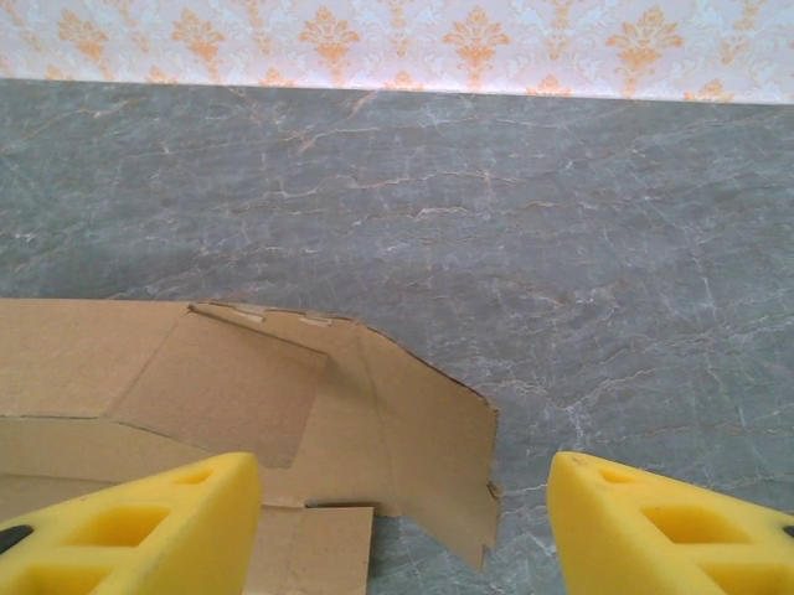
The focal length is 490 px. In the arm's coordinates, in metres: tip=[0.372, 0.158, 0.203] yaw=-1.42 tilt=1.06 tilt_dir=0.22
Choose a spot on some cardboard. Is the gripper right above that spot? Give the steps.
Cardboard: pixel (122, 391)
Spot straight below the gripper: (448, 566)
Error right in the image ≈ -0.083 m
Error up in the image ≈ 0.032 m
Image right, in the arm's axes = (cos(yaw), sin(yaw)) = (cos(-1.42), sin(-1.42)) = (0.150, -0.989)
Image up, in the arm's axes = (-sin(yaw), cos(yaw)) = (0.989, 0.150)
Move = error right · image right + error up · image up = -0.083 · (0.150, -0.989) + 0.032 · (0.989, 0.150) = (0.019, 0.087) m
Target = tip + move = (0.372, 0.158) + (0.019, 0.087) = (0.391, 0.245) m
Distance to move = √(0.019² + 0.087²) = 0.089 m
Lined up (within 0.02 m)? 0.089 ≥ 0.02, so no
